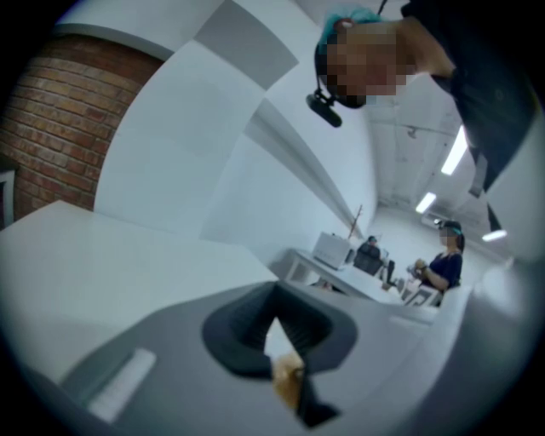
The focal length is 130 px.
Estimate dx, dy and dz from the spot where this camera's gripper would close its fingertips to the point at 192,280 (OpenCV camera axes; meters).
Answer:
(-0.199, 0.096, 0.144)

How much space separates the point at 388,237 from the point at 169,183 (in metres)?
5.258

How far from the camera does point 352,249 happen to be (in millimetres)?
1009

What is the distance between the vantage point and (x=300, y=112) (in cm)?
60.3

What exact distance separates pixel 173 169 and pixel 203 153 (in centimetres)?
11.5

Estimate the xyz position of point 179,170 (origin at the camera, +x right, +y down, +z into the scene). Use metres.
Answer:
(-0.308, -0.153, 0.353)

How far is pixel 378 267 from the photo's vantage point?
141.4cm

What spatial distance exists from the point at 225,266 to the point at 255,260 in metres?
0.164

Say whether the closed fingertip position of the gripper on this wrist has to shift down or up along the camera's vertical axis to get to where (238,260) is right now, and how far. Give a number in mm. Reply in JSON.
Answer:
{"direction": "down", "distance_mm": 108}

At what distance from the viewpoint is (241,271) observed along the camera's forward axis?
0.396 m

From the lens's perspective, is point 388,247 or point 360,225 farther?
point 388,247

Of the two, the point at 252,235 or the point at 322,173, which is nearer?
the point at 252,235

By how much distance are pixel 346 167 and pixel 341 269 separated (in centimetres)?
100.7

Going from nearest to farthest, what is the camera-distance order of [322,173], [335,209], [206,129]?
[206,129] < [322,173] < [335,209]

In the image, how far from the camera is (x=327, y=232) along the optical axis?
1691 millimetres

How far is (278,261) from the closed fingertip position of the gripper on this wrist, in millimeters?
1099

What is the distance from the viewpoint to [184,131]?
31.8 cm

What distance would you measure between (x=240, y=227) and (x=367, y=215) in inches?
129.68

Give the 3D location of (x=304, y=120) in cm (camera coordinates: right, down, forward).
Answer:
(18.5, -57.4, 64.1)

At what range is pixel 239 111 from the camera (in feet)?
1.320

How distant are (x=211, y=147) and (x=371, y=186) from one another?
3.086 m

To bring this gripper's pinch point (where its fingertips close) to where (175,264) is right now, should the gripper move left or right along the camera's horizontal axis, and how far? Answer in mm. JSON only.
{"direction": "left", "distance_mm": 259}

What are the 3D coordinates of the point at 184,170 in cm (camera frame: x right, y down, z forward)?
(-29.6, -15.5, 36.4)

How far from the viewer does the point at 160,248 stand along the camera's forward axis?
0.954 feet

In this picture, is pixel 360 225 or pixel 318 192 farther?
pixel 360 225

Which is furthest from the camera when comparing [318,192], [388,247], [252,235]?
[388,247]

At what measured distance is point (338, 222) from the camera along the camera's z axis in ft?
6.167
